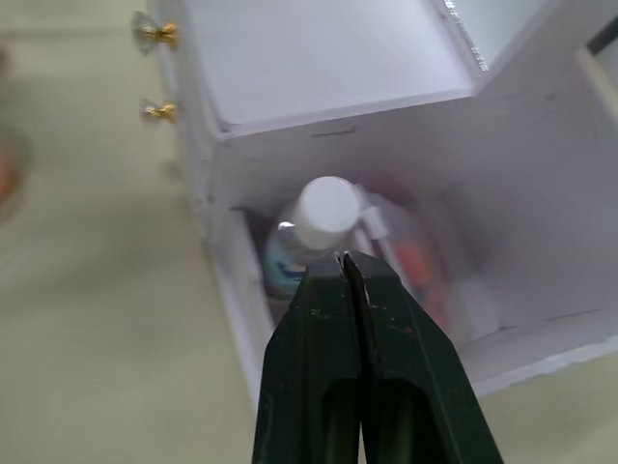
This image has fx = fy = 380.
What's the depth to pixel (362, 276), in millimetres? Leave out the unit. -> 75
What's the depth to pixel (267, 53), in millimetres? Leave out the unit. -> 153
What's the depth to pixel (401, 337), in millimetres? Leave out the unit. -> 62
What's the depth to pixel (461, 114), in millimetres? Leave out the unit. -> 177
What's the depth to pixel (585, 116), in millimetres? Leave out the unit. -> 195
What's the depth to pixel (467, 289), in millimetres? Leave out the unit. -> 272
